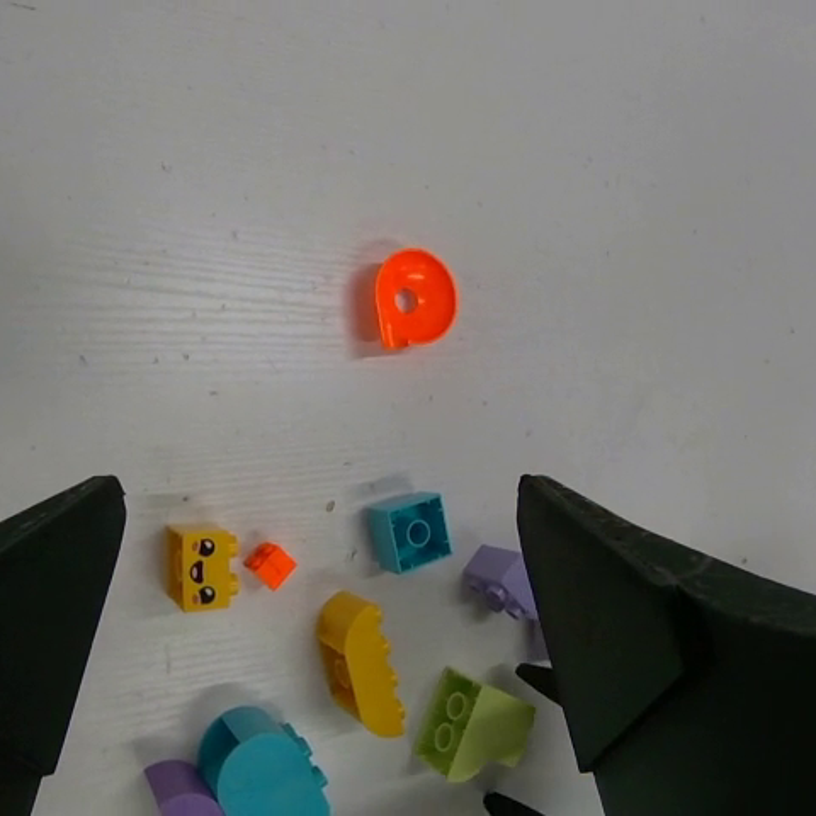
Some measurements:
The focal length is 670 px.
Suppose the yellow face block at (203,566) is pushed on its left side, camera view. Does it slide toward the teal block at (408,529)?
A. yes B. no
Answer:
A
To bring the yellow face block at (203,566) and the gripper together by moving only the yellow face block at (203,566), which way should it go in the camera view: right or left?
A. right B. left
Answer:
A
